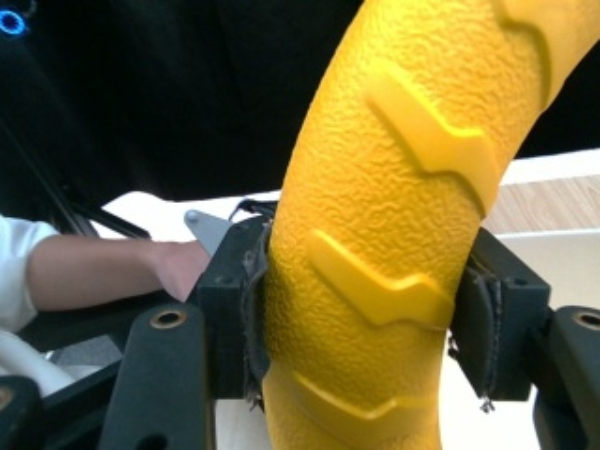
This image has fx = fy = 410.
From this vantage point, how far off is the spot at pixel x=53, y=83? Answer in inches.
Roughly 48.8 inches.
Guess how far the sleeved forearm at x=102, y=272 is from the lens. Answer in inches.
Roughly 16.0 inches.
Which is the closer of the two, the spot at pixel x=60, y=87 or the spot at pixel x=156, y=340?
The spot at pixel x=156, y=340.
How far does the camera sit from the spot at pixel x=381, y=51? Answer in inches.
Roughly 2.6 inches.
Is the spot at pixel x=182, y=87 or is the spot at pixel x=413, y=222 the farther one from the camera?
The spot at pixel x=182, y=87.
what depth is the spot at pixel x=96, y=92 at
Answer in inches.
Roughly 51.1 inches.
Find the distance between the sleeved forearm at x=102, y=272 and the spot at pixel x=381, y=51. Answer in inches.
Roughly 15.9 inches.
